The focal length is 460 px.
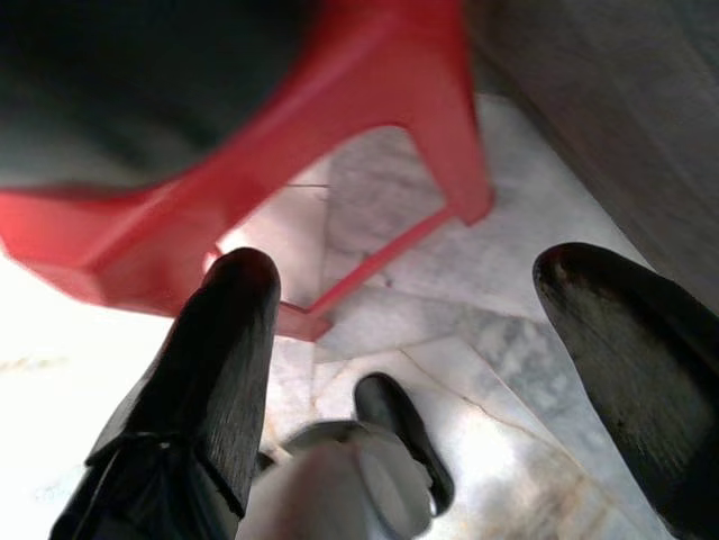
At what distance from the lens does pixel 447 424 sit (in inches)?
24.29

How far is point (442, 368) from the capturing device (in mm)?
622

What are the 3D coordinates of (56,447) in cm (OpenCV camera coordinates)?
(-49.7, 30.0, 73.7)

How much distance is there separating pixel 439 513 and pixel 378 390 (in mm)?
174

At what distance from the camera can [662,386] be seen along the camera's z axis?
6.8 cm

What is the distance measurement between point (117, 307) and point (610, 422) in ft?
0.889

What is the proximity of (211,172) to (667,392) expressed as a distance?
20.0cm

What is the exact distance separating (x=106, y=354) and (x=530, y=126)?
2.355 ft

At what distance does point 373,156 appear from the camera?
64.1cm

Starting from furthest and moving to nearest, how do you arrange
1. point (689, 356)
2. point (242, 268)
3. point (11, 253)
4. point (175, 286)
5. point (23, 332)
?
point (23, 332) → point (175, 286) → point (11, 253) → point (242, 268) → point (689, 356)

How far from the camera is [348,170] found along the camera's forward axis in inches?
25.52

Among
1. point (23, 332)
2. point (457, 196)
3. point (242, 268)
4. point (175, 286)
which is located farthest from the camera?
point (23, 332)

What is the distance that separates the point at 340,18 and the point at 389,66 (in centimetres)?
4.1

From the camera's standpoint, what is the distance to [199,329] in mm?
70

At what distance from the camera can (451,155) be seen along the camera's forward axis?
363mm

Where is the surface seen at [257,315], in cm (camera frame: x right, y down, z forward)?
(-1.9, 0.9, 8.1)

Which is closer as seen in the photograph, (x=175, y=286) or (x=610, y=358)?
(x=610, y=358)

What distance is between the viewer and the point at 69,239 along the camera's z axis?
8.75 inches

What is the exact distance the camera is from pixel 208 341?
0.067m

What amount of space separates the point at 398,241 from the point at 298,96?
42.8cm

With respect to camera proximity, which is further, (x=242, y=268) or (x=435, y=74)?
(x=435, y=74)

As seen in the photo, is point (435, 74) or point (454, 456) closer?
point (435, 74)

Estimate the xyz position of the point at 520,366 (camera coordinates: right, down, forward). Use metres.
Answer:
(0.207, 0.137, 0.601)
